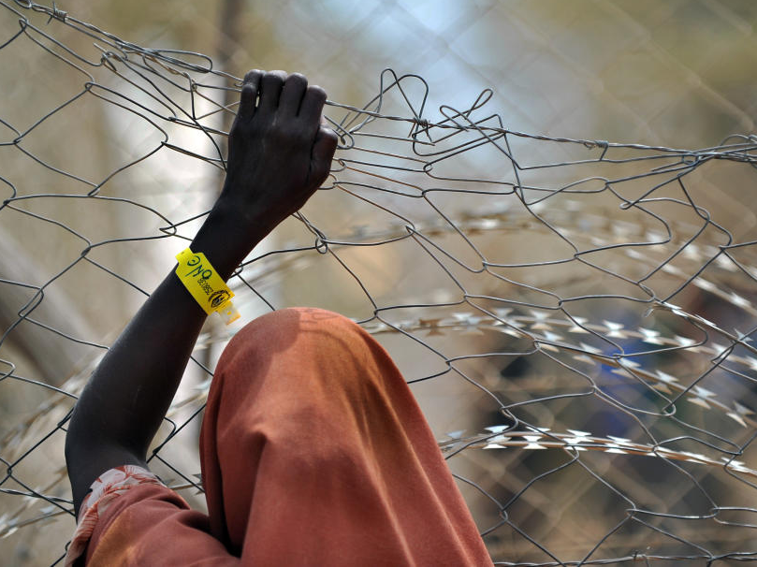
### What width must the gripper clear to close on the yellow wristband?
2.4 centimeters

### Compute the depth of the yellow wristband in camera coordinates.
72.3 centimeters

